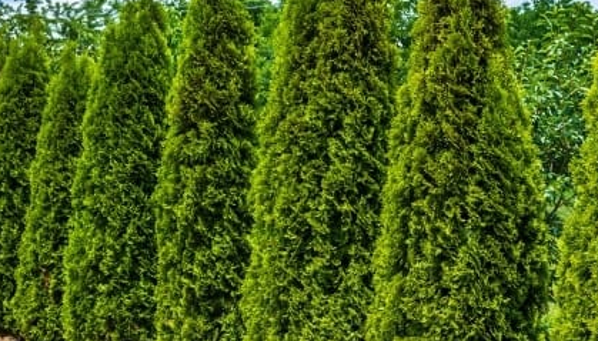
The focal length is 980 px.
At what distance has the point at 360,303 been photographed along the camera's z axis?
6411 mm

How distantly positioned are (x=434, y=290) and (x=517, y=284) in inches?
17.6

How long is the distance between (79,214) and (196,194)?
1.96 meters

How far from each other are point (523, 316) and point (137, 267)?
4051 mm

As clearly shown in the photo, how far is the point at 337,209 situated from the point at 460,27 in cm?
151

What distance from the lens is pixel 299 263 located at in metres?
6.59

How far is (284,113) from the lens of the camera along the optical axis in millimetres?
6773

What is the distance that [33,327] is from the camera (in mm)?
9915

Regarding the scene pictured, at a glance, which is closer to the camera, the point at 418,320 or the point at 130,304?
the point at 418,320

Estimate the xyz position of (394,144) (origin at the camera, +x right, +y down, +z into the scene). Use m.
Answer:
(0.57, -0.15, 5.86)

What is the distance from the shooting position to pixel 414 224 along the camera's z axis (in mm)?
5632

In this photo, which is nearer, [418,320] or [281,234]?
[418,320]

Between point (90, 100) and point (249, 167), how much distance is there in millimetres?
2266

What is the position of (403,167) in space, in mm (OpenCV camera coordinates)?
(601, -18, 5731)

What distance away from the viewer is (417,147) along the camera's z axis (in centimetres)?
565

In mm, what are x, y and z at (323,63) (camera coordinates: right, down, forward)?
(163, -718, 6569)

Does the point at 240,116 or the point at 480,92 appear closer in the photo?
the point at 480,92

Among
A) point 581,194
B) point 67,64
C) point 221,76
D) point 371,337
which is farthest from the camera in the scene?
point 67,64

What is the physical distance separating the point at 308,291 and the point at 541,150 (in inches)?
82.5

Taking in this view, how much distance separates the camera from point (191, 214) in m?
7.54

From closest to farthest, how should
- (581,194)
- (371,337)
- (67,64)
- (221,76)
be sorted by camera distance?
(581,194)
(371,337)
(221,76)
(67,64)

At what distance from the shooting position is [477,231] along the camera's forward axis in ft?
18.0

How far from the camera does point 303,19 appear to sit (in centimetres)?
673
